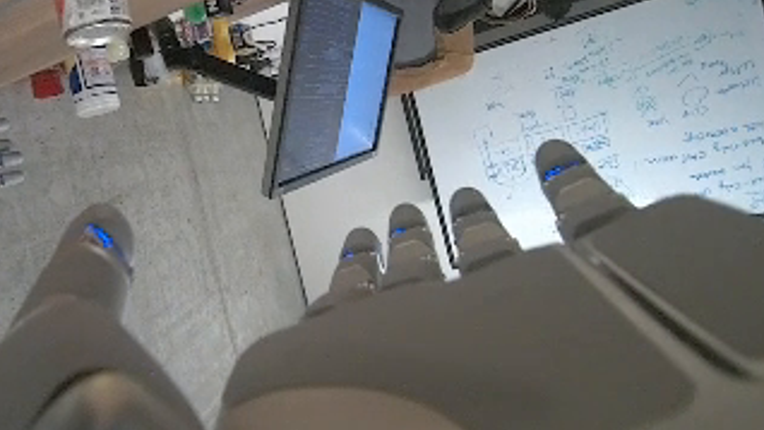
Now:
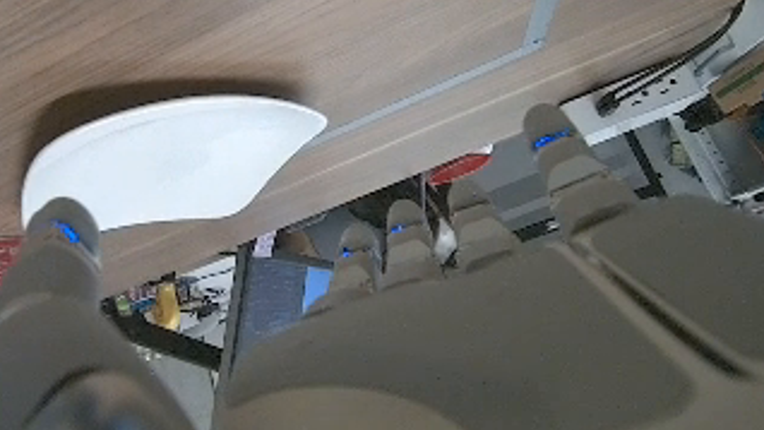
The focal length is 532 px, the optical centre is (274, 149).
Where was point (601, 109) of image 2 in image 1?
out of view
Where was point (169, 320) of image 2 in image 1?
[224, 56]
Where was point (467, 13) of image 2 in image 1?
out of view
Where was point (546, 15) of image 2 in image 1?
out of view
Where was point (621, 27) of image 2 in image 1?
out of view
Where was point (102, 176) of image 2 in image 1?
out of view
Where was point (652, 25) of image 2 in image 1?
out of view
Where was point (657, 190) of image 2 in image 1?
out of view
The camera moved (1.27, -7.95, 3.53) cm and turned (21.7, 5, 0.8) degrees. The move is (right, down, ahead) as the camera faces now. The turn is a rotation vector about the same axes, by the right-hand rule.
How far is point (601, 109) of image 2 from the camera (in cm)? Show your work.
In image 1: out of view, so can't triangulate
Depth ≈ 61.7 cm
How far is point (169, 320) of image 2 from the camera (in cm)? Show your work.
In image 1: (224, 56)
Lens distortion: small, but non-square pixels can throw off triangulation
Depth ≈ 149.8 cm
